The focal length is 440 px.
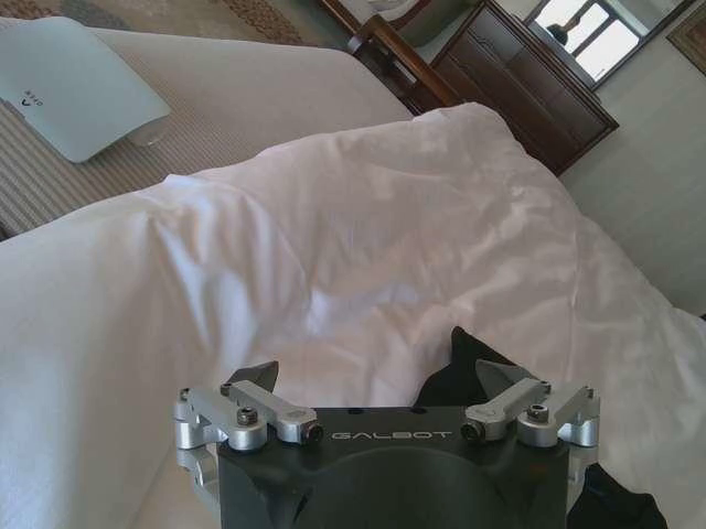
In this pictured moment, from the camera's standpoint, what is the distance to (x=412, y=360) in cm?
40.8

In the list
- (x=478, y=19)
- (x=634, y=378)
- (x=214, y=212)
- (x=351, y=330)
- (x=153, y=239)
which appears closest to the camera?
(x=153, y=239)

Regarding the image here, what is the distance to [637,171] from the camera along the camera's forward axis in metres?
3.028

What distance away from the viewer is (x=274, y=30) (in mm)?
2506

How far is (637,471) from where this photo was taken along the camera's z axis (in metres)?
0.564

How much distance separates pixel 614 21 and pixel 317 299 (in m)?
3.328

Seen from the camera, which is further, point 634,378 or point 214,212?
point 634,378

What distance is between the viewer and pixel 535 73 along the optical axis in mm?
2668

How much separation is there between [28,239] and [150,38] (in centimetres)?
71.1

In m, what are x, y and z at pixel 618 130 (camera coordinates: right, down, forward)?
(1.821, -0.969, 2.984)

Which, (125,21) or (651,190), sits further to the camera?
(651,190)

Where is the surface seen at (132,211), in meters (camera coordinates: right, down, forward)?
(-0.153, -0.041, 0.298)

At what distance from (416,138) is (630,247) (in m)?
3.127

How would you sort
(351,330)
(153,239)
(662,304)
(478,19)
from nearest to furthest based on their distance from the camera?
(153,239)
(351,330)
(662,304)
(478,19)

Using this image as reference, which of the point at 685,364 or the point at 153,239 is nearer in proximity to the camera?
the point at 153,239

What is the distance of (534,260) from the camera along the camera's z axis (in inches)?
31.70

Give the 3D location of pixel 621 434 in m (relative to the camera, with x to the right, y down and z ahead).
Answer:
(0.370, 0.228, 0.598)

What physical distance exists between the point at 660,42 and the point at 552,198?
240.2 cm

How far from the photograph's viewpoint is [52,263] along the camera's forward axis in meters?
0.236

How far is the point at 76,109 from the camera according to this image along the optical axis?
20.99 inches

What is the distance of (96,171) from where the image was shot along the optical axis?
53.6 centimetres

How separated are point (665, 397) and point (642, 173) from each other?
9.177 ft

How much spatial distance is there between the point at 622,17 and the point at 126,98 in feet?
10.646
